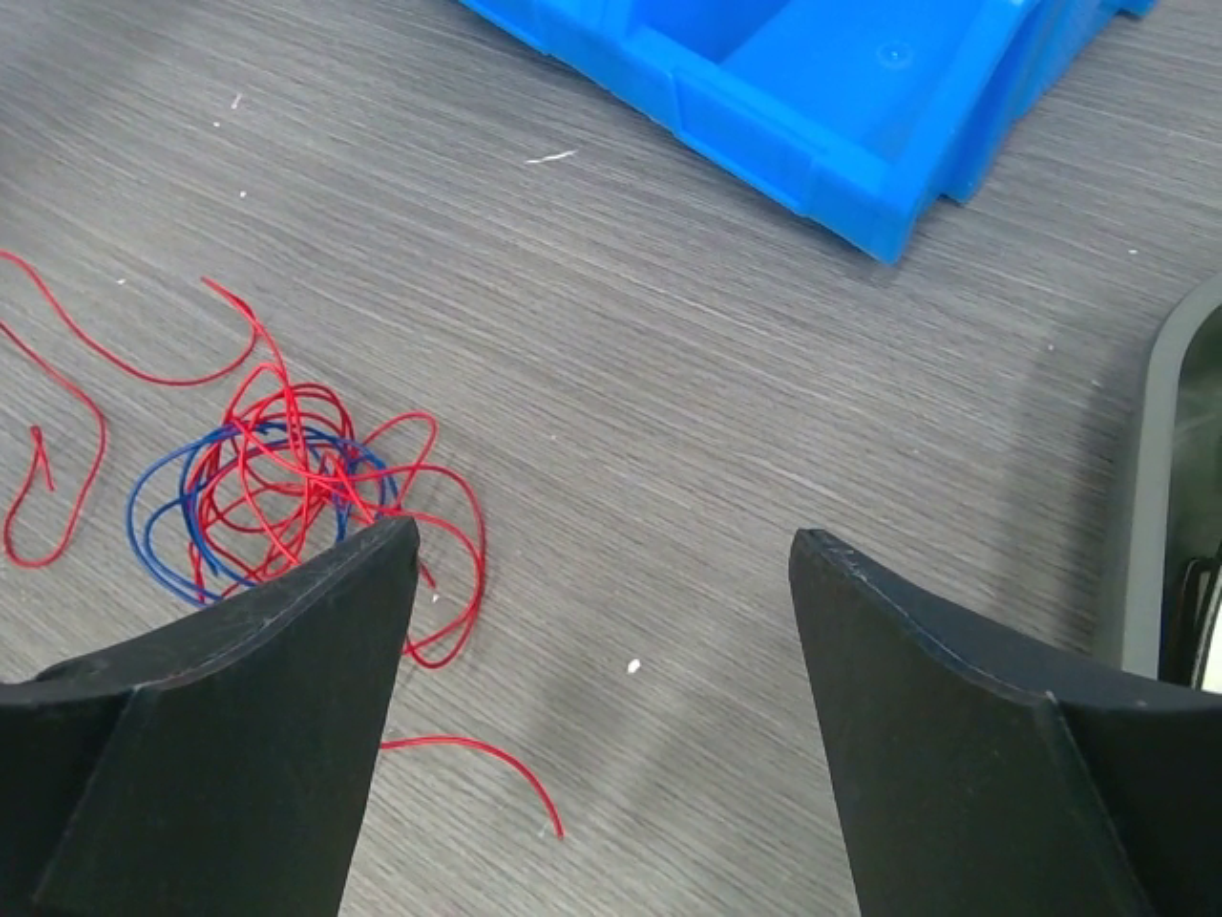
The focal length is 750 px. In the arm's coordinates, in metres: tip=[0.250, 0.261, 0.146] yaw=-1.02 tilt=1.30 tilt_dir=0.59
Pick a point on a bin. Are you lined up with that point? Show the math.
Bin: at (860, 115)
Spot straight below the gripper: (659, 656)
Error right in the picture ≈ 0.098 m
Error up in the picture ≈ 0.238 m
Picture right, in the arm's axes = (cos(yaw), sin(yaw)) = (cos(-1.02), sin(-1.02)) = (0.523, -0.852)
Picture up, in the arm's axes = (-sin(yaw), cos(yaw)) = (0.852, 0.523)
Move = error right * picture right + error up * picture up = 0.098 * (0.523, -0.852) + 0.238 * (0.852, 0.523) = (0.254, 0.041) m
Target = tip + move = (0.250, 0.261) + (0.254, 0.041) = (0.504, 0.302) m
Length of the move = sqrt(0.254^2 + 0.041^2) = 0.257 m
Lined up (within 0.02 m)? 0.257 >= 0.02, so no
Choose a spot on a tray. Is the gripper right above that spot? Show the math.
Tray: at (1146, 497)
Spot straight below the gripper: (659, 656)
Error right in the picture ≈ 0.141 m
Error up in the picture ≈ 0.029 m
Picture right, in the arm's axes = (cos(yaw), sin(yaw)) = (cos(-1.02), sin(-1.02)) = (0.523, -0.852)
Picture up, in the arm's axes = (-sin(yaw), cos(yaw)) = (0.852, 0.523)
Move = error right * picture right + error up * picture up = 0.141 * (0.523, -0.852) + 0.029 * (0.852, 0.523) = (0.098, -0.105) m
Target = tip + move = (0.250, 0.261) + (0.098, -0.105) = (0.348, 0.156) m
Length of the move = sqrt(0.098^2 + (-0.105)^2) = 0.144 m
Lined up (within 0.02 m)? 0.144 >= 0.02, so no
